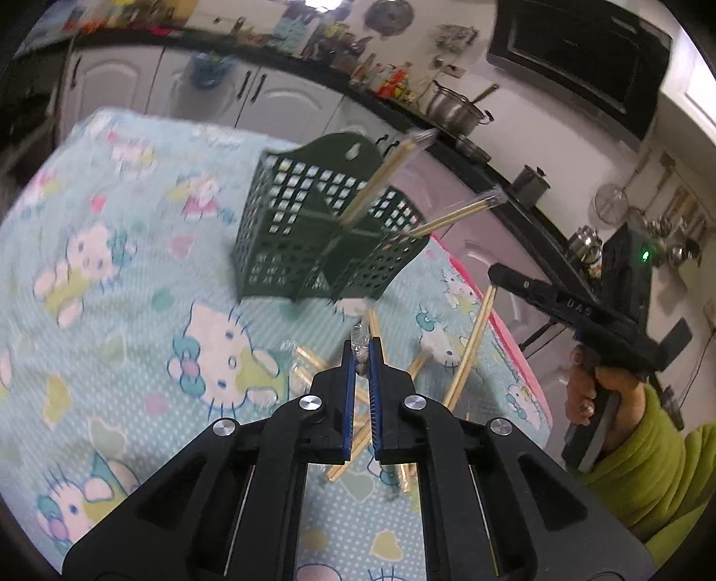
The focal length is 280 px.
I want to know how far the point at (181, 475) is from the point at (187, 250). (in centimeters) Approximately 25.4cm
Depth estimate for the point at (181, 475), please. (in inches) Approximately 1.7in
